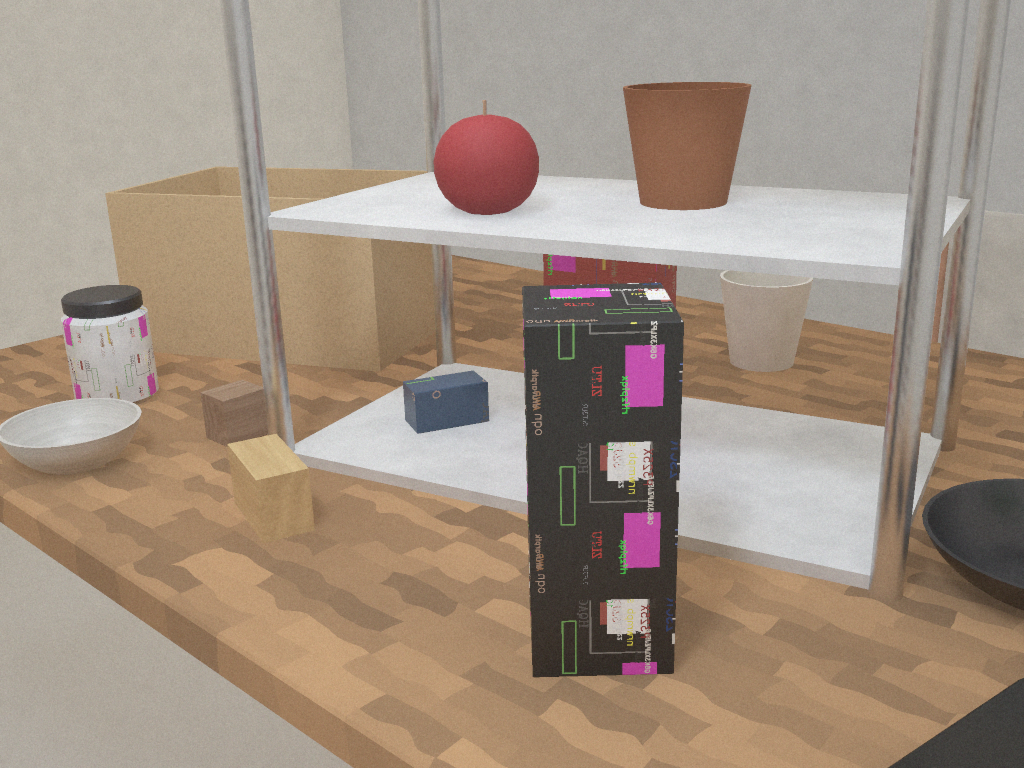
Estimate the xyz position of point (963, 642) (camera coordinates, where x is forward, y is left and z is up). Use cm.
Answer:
(57.2, -24.8, -14.2)

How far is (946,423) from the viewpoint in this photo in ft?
2.66

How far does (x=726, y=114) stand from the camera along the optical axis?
716mm

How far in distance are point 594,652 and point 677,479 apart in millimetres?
106

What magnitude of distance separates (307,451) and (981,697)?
51.1 cm

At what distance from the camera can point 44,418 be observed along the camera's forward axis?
0.86 metres

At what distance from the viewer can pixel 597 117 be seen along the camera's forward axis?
3418 millimetres

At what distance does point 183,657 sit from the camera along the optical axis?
6.997 feet

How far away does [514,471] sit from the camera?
0.78m

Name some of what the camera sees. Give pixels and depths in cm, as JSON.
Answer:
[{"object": "jar", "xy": [109, 343], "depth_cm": 93.2}]

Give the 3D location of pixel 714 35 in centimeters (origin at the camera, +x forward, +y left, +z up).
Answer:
(305.2, -59.3, 102.1)

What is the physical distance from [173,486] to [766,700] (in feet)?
1.56

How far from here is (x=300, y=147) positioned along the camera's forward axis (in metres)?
4.13

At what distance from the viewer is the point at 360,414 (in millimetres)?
902

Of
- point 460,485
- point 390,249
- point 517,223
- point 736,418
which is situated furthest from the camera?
point 390,249

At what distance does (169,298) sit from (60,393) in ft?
0.50

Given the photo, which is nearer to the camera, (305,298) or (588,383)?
(588,383)

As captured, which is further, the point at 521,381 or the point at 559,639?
the point at 521,381
